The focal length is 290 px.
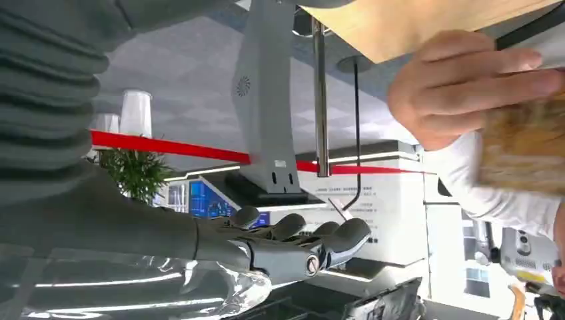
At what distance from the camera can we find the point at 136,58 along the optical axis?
81.63 inches

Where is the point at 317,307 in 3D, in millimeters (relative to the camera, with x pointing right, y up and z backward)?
(566, -2375, -4697)

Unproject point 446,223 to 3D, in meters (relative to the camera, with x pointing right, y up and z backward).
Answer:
(2.803, -1.045, -4.901)

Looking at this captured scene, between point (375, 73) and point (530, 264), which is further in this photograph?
point (375, 73)

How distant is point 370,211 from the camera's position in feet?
16.587

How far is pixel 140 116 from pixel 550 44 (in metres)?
2.828

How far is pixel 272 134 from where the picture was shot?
1.221 metres

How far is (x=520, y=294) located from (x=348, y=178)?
3.866 m

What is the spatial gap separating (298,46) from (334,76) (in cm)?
55.7

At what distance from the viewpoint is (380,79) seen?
99.35 inches

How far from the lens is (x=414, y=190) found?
502.2cm

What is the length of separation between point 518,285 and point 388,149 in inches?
152.06

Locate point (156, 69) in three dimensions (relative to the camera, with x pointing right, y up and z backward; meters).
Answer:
(-0.986, 0.722, -2.244)

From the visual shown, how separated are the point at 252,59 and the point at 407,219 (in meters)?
4.385

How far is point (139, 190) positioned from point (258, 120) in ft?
6.270

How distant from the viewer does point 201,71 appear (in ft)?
7.513

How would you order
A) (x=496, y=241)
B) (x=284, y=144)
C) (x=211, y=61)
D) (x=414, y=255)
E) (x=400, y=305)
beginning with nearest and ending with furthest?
(x=284, y=144) < (x=496, y=241) < (x=211, y=61) < (x=400, y=305) < (x=414, y=255)

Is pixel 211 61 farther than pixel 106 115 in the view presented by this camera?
No

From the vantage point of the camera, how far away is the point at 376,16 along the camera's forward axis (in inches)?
16.33

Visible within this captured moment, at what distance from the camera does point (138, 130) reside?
2.674m

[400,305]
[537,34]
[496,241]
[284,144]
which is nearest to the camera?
[537,34]

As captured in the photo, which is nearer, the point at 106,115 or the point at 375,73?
the point at 375,73

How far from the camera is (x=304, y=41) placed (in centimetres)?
193.1
